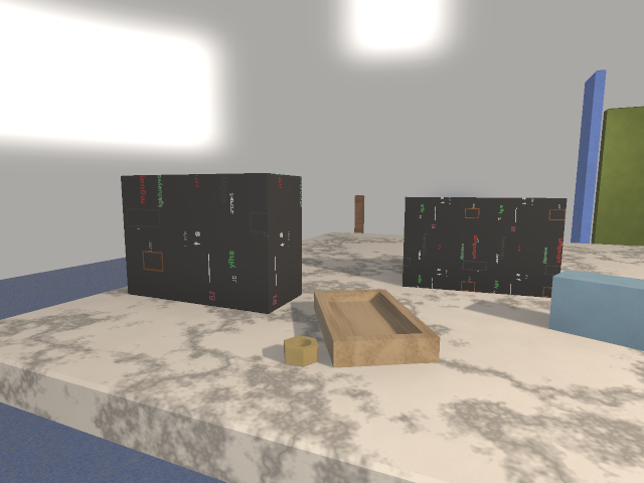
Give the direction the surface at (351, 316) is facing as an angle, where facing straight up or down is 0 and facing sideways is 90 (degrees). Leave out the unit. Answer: 0
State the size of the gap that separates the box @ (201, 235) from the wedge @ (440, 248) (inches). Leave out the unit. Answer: 4.4
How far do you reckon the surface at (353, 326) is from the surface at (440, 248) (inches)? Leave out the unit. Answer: 6.6
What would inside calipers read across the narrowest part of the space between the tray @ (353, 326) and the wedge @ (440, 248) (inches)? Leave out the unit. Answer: 3.0
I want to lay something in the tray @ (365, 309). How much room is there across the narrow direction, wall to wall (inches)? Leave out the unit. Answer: 1.9
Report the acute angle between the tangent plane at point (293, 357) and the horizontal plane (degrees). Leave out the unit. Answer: 90
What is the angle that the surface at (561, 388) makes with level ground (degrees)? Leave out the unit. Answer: 0
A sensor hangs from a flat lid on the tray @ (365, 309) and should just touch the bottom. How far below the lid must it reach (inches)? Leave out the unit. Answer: 0.3
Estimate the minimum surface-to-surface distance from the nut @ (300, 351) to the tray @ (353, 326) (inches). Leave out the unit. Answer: 0.3
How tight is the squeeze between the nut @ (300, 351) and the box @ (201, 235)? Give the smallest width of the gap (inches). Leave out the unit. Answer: 3.0
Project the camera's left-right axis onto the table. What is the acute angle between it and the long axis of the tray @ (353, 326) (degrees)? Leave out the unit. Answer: 83
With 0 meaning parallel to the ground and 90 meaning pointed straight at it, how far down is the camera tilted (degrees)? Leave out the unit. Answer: 7
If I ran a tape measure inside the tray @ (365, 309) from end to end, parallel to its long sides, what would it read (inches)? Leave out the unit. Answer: 3.8
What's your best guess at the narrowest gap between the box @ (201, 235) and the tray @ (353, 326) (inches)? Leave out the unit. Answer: 1.1
